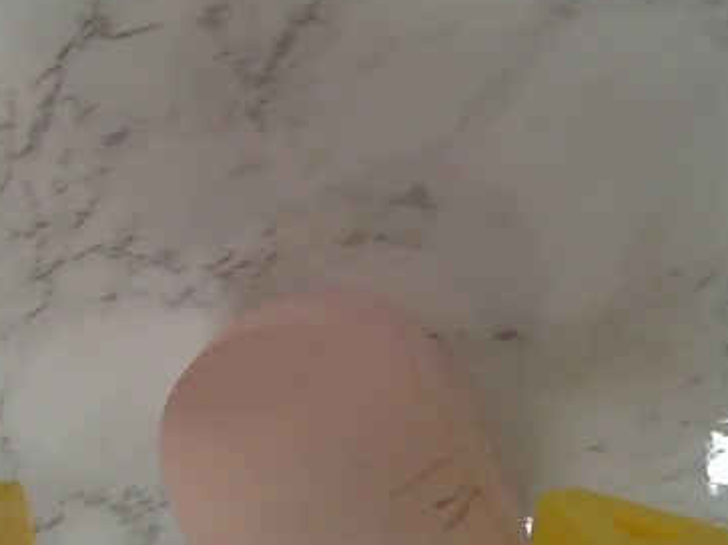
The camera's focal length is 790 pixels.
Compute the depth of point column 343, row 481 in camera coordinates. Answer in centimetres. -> 10.0
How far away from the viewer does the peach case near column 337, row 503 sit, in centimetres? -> 10.1
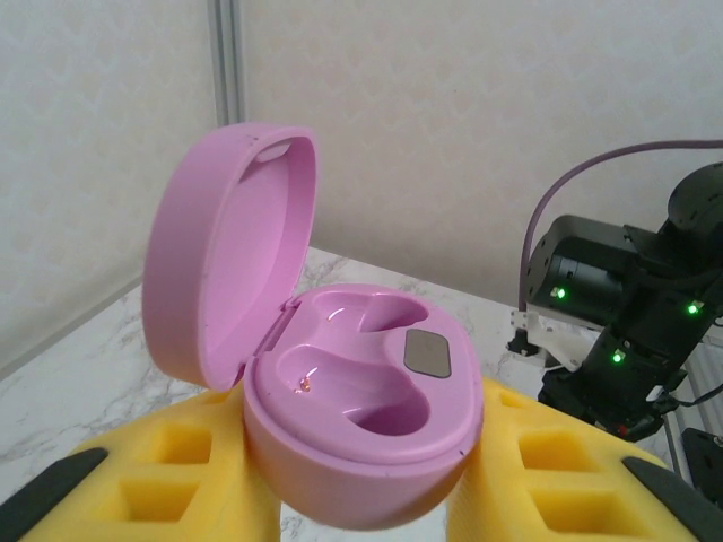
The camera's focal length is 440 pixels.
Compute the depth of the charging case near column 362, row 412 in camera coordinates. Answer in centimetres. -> 7.5
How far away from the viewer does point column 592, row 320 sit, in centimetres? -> 32.0
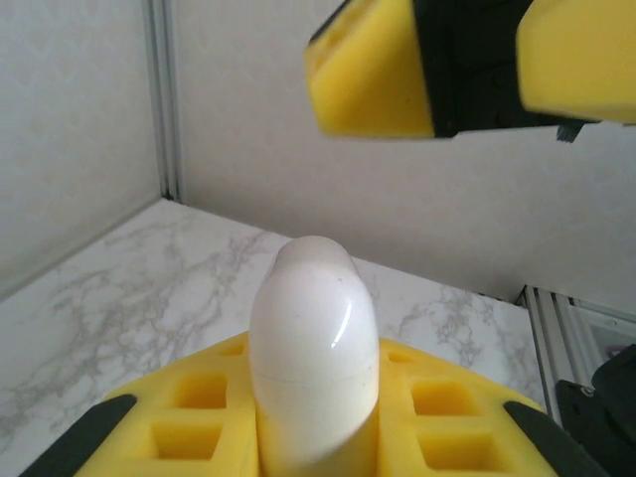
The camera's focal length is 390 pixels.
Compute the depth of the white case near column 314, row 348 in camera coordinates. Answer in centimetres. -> 5.4
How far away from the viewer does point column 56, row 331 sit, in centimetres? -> 48.4
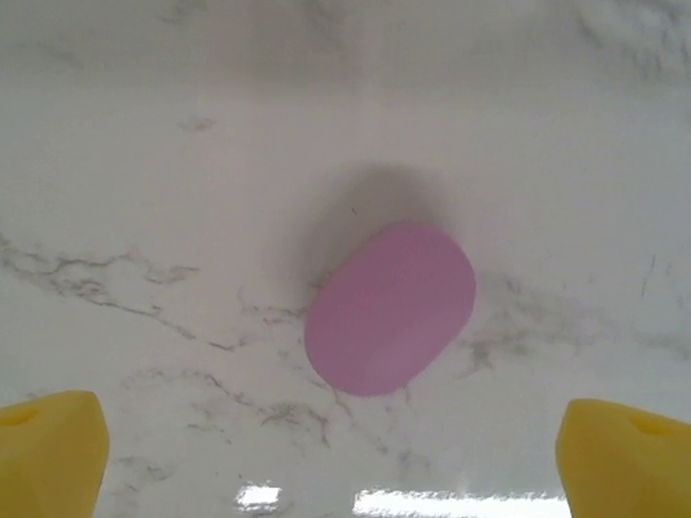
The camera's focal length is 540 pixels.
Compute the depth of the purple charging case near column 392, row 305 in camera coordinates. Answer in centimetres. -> 16.5
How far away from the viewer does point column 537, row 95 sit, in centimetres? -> 18.1
